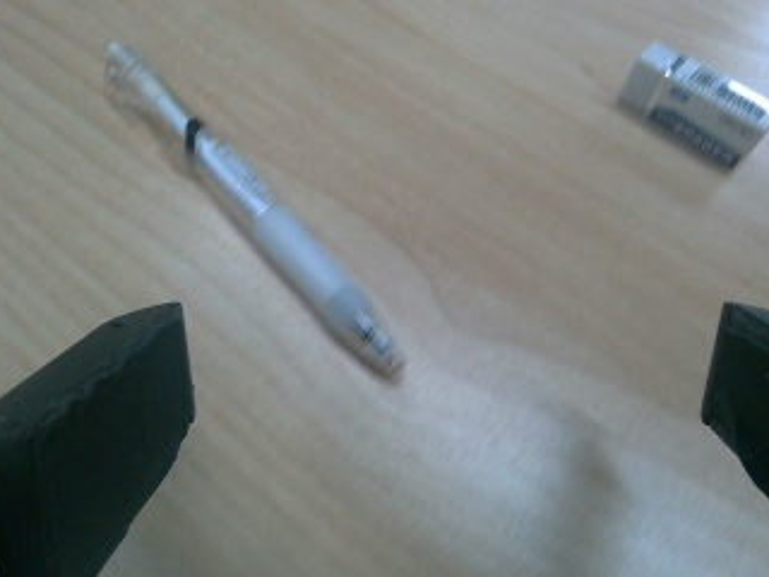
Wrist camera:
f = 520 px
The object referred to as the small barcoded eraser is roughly 4.2 cm long.
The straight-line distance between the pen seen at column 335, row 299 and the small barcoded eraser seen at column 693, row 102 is 12.4 cm.
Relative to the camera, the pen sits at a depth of 12.9 cm.
